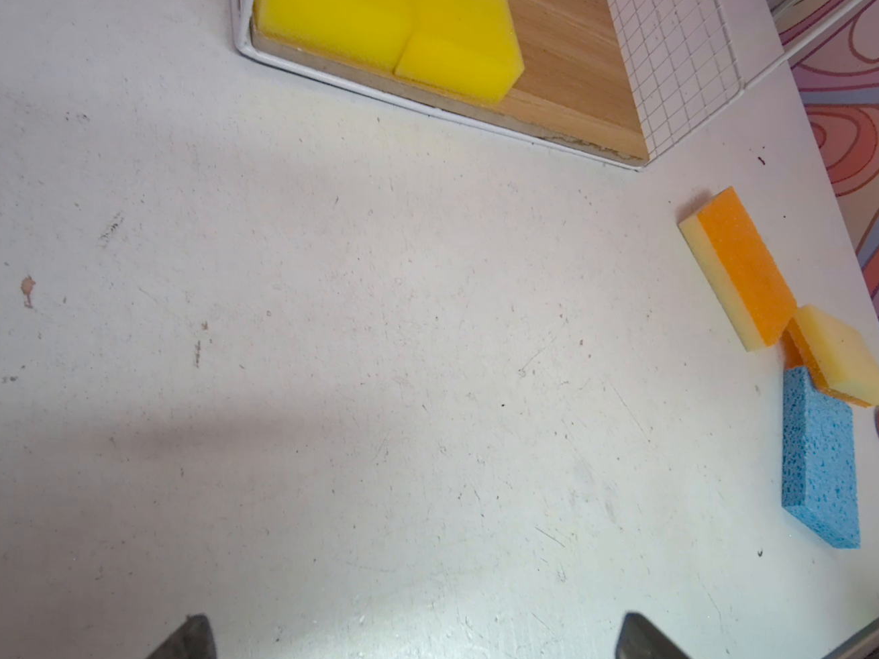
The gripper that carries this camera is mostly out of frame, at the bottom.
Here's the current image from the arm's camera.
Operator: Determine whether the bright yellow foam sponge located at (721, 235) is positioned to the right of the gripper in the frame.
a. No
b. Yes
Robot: b. Yes
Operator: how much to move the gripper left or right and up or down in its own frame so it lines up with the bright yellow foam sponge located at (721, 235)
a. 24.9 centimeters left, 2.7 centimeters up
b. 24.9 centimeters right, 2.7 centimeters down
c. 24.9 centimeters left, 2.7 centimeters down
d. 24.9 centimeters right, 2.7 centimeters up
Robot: d. 24.9 centimeters right, 2.7 centimeters up
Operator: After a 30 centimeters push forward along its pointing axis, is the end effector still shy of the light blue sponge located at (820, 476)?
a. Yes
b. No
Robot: b. No
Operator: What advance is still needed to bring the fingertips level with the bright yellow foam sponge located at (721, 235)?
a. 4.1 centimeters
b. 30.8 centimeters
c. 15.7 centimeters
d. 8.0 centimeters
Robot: b. 30.8 centimeters
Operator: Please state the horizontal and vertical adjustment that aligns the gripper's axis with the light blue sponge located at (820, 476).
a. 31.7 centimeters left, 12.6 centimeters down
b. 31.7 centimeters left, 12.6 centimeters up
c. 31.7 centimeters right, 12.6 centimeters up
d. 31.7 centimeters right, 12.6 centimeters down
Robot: d. 31.7 centimeters right, 12.6 centimeters down
